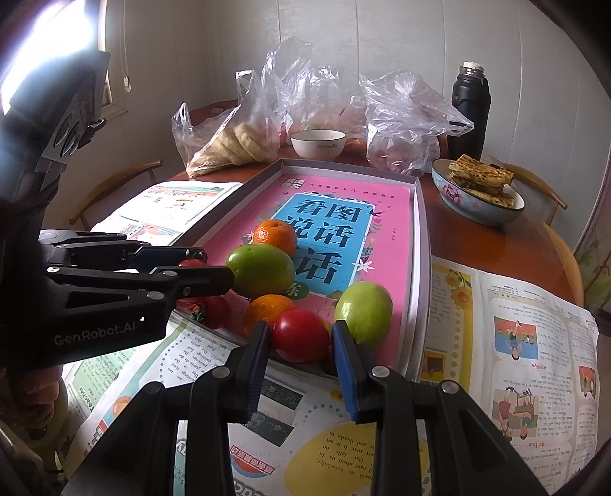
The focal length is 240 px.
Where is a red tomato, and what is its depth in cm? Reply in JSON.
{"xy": [300, 336], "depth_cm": 10.7}
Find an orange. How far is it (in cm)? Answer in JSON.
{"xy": [277, 233], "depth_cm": 20.1}
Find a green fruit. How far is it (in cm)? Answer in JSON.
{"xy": [366, 305], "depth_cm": 13.5}
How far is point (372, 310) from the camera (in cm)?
13.2
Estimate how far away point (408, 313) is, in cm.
17.3
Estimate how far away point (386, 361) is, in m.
0.145
